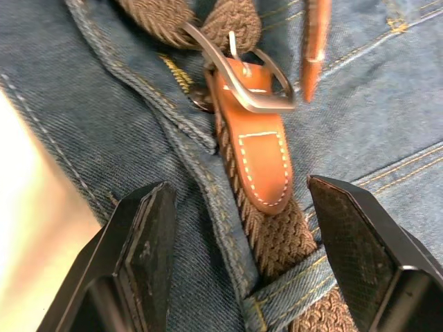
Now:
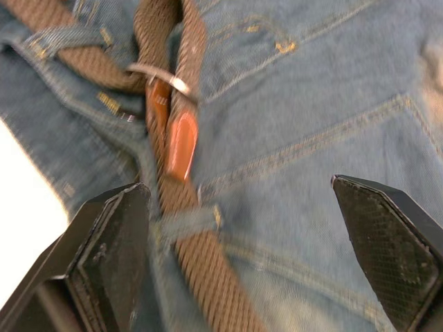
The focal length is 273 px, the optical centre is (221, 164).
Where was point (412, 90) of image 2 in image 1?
out of view
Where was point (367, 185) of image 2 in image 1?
on the gripper
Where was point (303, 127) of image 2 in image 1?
[415, 137]
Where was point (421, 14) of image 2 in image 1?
out of view
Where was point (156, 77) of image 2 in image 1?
moved
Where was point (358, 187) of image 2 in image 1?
on the gripper
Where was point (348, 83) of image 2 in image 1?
out of view
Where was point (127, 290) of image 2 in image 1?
on the gripper
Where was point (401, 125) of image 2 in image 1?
out of view
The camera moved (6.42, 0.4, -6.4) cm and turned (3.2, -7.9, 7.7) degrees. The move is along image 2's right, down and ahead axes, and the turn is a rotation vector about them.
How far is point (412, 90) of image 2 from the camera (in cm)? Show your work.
In image 1: out of view, so can't triangulate
Depth by eye ≈ 22.4 cm
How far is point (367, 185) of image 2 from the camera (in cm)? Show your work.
In image 1: it moves with the camera, so can't triangulate
Depth by eye ≈ 8.2 cm
